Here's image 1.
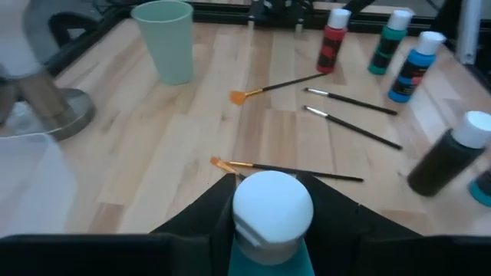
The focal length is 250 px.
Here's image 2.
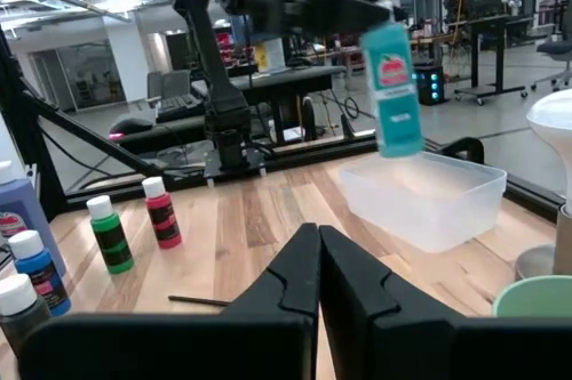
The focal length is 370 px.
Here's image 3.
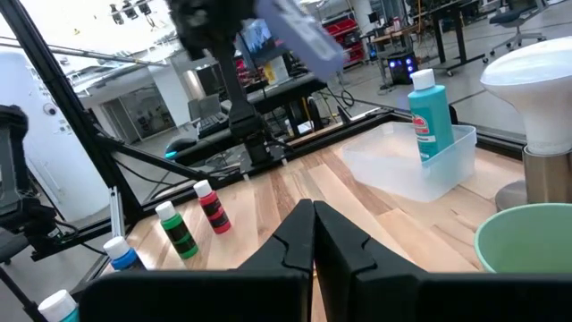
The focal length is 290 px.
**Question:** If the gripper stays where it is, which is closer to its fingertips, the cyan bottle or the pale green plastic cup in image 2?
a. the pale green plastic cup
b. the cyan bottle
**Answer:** a

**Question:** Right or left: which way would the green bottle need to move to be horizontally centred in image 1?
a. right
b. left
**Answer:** b

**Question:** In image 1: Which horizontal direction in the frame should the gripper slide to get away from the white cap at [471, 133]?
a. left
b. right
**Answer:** a

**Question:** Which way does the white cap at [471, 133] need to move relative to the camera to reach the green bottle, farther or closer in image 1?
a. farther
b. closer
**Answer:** a

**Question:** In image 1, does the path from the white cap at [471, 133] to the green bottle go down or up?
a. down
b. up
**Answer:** b

